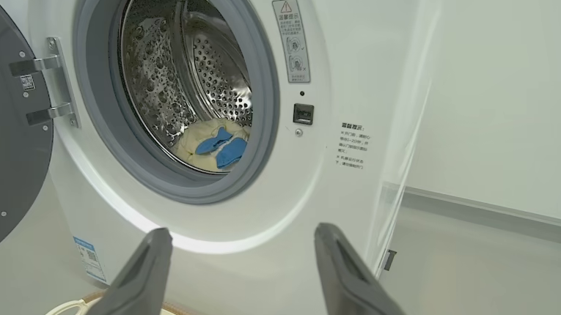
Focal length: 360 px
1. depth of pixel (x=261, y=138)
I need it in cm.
About 43.0 cm.
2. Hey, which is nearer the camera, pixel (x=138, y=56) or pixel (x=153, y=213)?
Pixel (x=153, y=213).
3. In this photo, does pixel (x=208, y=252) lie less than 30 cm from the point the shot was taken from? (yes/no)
No.
